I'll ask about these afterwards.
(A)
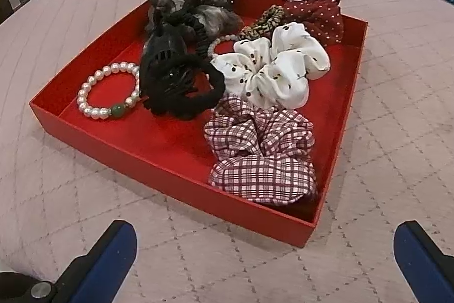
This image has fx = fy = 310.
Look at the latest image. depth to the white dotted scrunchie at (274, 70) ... 21.1 cm.
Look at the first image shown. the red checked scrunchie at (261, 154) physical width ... 7.3 cm.
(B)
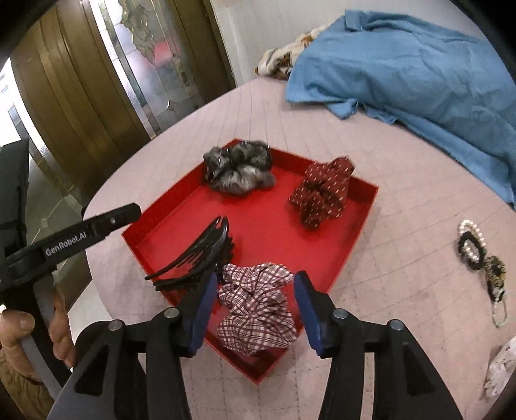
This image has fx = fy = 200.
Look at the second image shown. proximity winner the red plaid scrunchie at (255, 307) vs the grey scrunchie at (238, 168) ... The red plaid scrunchie.
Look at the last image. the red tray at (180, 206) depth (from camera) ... 27.7 cm.
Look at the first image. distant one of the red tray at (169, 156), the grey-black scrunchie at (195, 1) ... The grey-black scrunchie.
